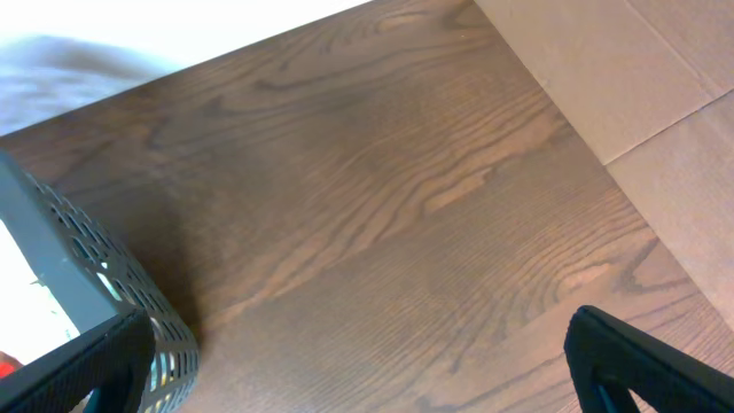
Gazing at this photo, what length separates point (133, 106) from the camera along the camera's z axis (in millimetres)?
511

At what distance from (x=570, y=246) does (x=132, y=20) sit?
0.617 metres

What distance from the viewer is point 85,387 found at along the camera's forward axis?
0.233 feet

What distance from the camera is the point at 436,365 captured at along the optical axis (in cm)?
44.4

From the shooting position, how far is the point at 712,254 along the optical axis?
0.465 metres

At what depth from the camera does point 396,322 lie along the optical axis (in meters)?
0.454

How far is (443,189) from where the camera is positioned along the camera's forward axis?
511mm

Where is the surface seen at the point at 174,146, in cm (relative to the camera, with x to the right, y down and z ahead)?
(-25.4, -7.9, 49.9)

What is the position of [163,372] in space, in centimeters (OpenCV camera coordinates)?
(-15.1, 12.6, 27.8)

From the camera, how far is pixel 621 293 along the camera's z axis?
489 mm

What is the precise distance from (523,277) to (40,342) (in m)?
0.498

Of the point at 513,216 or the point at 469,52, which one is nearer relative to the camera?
the point at 513,216

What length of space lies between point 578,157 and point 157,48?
1.979ft

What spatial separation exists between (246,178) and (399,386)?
0.322m

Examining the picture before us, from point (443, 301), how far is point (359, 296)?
105 millimetres

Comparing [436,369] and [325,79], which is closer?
[436,369]

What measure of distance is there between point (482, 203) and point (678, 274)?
284 mm

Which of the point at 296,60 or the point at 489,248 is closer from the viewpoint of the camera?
the point at 489,248

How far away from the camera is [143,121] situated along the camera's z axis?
1.661 ft

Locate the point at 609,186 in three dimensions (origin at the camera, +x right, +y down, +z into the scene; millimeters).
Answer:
(356, -27, 534)

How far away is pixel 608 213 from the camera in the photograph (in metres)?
0.521
